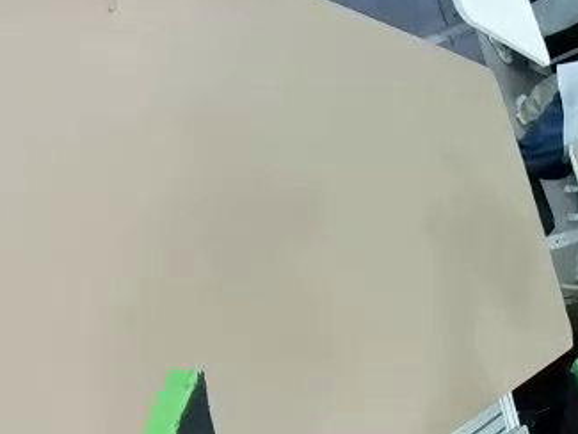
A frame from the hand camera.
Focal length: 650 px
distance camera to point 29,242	441 mm
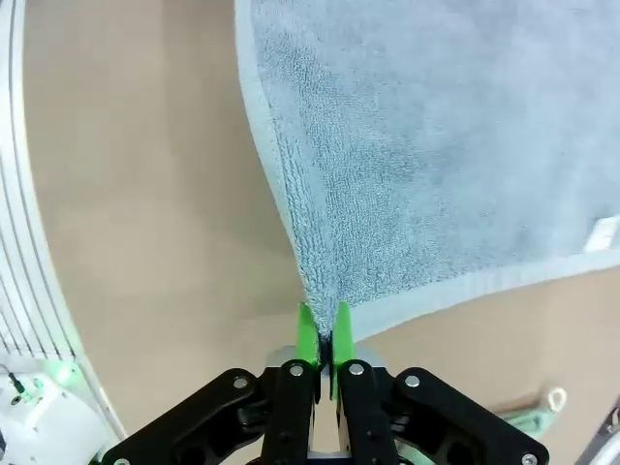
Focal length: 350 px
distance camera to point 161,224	189 mm
